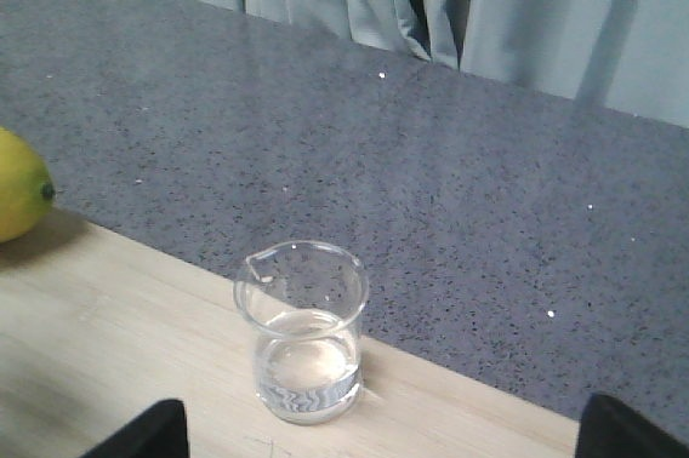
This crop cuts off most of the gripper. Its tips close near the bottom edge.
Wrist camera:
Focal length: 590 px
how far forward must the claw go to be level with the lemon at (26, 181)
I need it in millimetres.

Roughly 183 mm ahead of the tips.

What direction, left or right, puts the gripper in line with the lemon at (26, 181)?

Confirmed: left.

